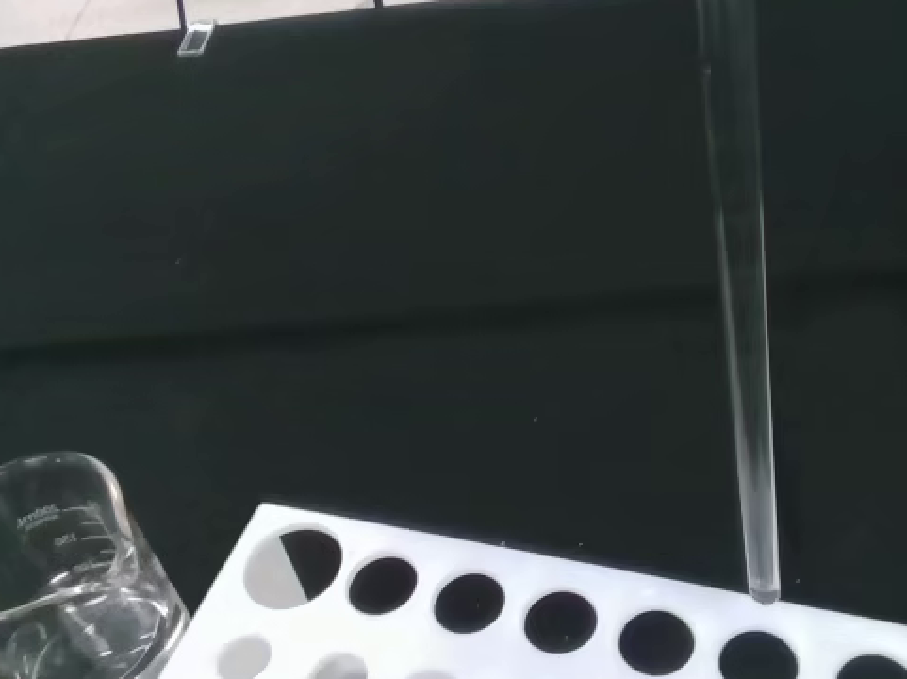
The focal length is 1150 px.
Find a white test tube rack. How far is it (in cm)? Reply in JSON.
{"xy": [549, 640], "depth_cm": 34.6}
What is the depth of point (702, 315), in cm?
55.6
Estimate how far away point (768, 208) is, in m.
0.61
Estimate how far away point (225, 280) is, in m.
0.62
